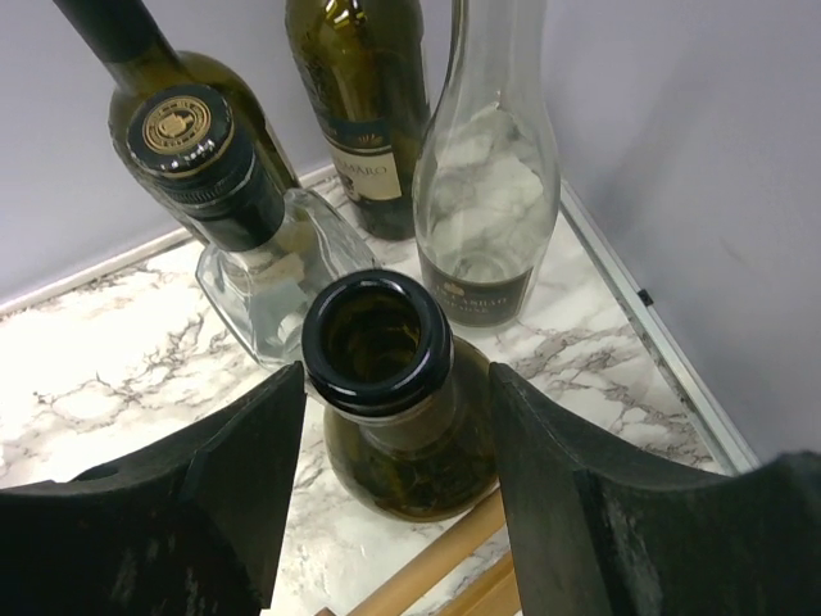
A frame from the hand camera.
1. How far must the jaws travel forward to reach the level of the dark green wine bottle @ column 118, row 28?
Ignoring sideways offset, the dark green wine bottle @ column 118, row 28 is ahead of the fingertips along the gripper's pointing direction by 13cm.
2. From the fingertips, how far forward (along the gripper axis) is the black cap @ column 186, row 141?
The forward distance from the fingertips along the gripper's pointing direction to the black cap @ column 186, row 141 is 3cm.
3. Is the closest approach of the TCP's axis to the black cap @ column 186, row 141 within 5cm?
nope
4. Please report the left/right offset of the dark green wine bottle @ column 118, row 28 from the gripper.
With respect to the gripper tips, the lateral displacement of the dark green wine bottle @ column 118, row 28 is 11cm left.
